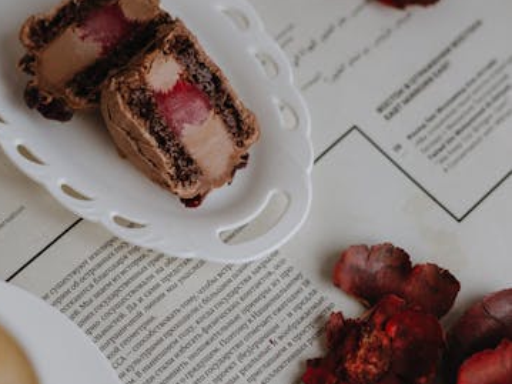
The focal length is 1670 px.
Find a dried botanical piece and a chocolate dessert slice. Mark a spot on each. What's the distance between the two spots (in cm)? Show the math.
Dried botanical piece: pixel (377, 364), depth ≈ 52.8 cm
Chocolate dessert slice: pixel (178, 116), depth ≈ 52.8 cm
Difference across the image ≈ 10.0 cm
Depth difference = 52.8 − 52.8 = 0.0 cm
Distance = √(difference across the image² + depth difference²) = √(10.0² + 0.0²) = 10.0 cm
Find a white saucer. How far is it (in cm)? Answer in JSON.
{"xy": [80, 152], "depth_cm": 54.7}
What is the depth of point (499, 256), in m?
0.56
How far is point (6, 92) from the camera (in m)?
0.55
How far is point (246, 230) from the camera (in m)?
0.55
